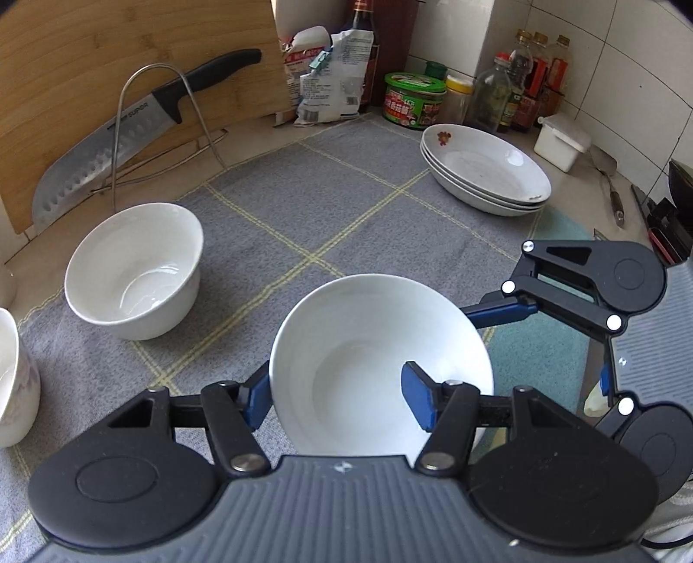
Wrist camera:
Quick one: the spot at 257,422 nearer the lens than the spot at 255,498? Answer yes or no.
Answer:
no
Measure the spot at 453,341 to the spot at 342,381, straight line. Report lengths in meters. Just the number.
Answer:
0.06
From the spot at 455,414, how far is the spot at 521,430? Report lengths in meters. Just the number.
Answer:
0.02
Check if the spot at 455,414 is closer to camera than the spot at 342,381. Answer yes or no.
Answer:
yes
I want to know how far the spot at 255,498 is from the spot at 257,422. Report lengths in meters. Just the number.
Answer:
0.05
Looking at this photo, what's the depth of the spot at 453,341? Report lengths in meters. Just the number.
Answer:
0.16
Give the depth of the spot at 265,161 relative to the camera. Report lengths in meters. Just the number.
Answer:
0.36
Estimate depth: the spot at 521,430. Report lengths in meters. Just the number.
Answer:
0.07
